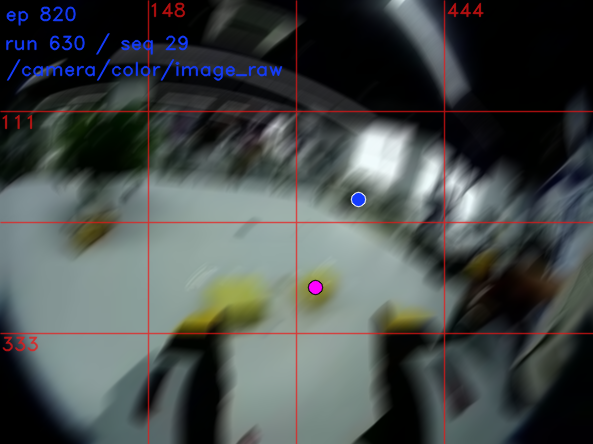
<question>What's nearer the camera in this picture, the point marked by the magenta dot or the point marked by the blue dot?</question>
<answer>the point marked by the magenta dot</answer>
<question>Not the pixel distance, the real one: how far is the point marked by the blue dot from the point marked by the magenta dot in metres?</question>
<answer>approximately 4.86 m</answer>
